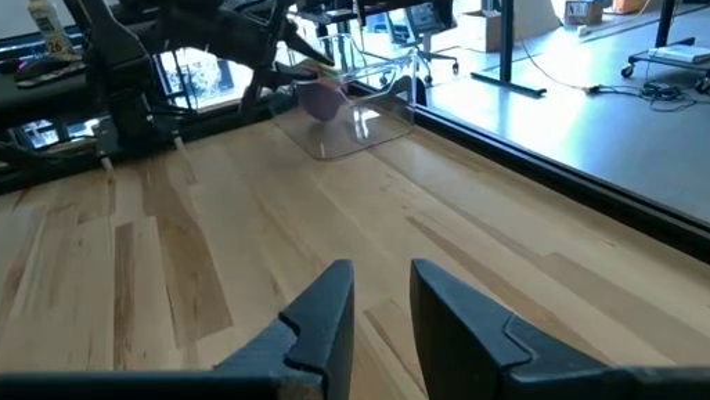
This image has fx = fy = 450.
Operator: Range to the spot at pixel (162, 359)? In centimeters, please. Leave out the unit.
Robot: 31.9
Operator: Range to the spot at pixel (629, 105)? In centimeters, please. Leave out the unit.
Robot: 268.7
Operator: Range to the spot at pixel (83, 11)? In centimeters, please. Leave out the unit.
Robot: 58.5
